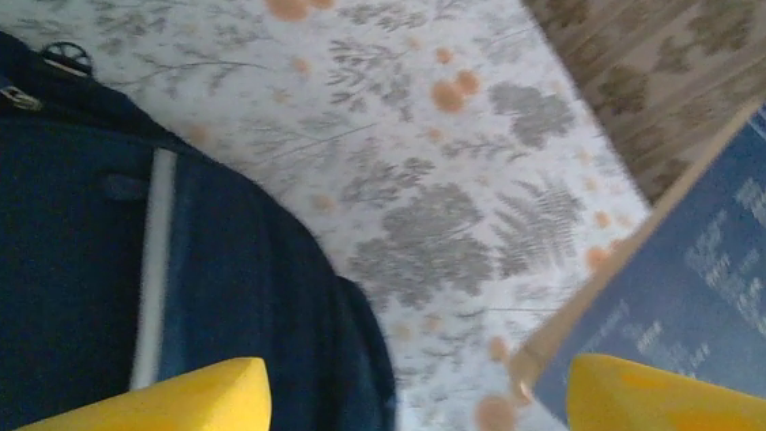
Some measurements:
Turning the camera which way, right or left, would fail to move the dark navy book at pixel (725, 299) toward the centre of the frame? left
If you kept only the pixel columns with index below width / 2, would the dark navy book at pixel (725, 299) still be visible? no
